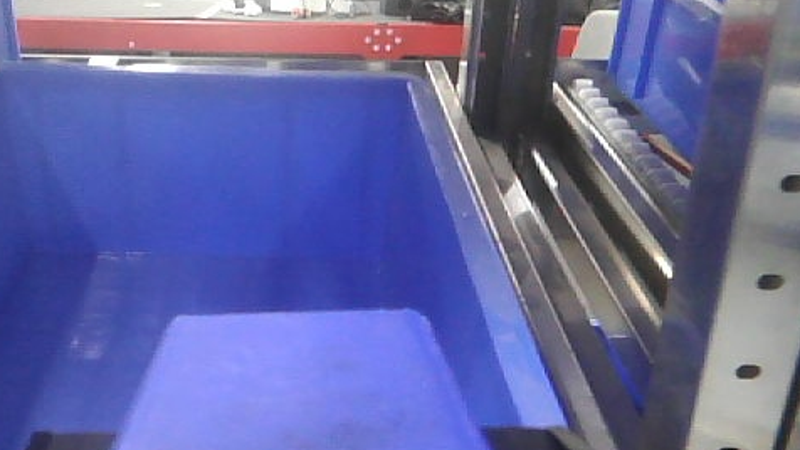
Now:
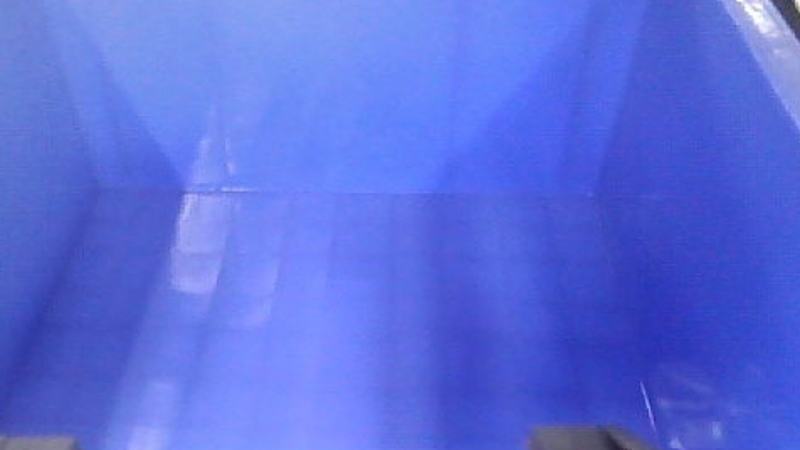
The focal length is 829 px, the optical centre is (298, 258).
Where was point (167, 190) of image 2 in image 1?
[85, 253]
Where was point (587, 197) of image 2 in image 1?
[376, 261]
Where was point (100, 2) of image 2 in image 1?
[48, 120]
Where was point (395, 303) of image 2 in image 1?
[244, 322]
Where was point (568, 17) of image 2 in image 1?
[352, 141]
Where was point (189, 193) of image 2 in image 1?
[101, 255]
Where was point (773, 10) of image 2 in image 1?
[449, 134]
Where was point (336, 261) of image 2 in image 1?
[205, 298]
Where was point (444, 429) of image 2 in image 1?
hidden
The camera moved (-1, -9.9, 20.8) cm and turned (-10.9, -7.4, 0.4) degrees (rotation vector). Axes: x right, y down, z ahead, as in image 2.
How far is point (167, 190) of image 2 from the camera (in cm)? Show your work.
In image 1: (85, 253)
Lens distortion: small
Without the rotation = (85, 253) rotated by (10.9, 7.4, -0.4) degrees = (193, 96)
Parallax in y = 96 - 190 = -94 px
Pixels from centre = 96 - 258 = -162 px
Depth = (focal length × move down - pixels from centre × move ahead) / parallax = (829 × (-9.9) - (-162) × 20.8) / (-94) = (-8207.1 - (-3369.6)) / (-94) = -4837.5 / (-94) = 51.5 cm
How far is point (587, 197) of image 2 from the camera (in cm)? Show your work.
In image 1: (376, 261)
Lens distortion: small
Without the rotation = (376, 261) rotated by (10.9, 7.4, -0.4) degrees = (488, 99)
Parallax in x = 488 - 587 = -99 px
Pixels from centre = 488 - 298 = 190 px
Depth = (focal length × move right - pixels from centre × move ahead) / parallax = (829 × (-1) - 190 × 20.8) / (-99) = (-829 - 3952) / (-99) = -4781 / (-99) = 48.3 cm
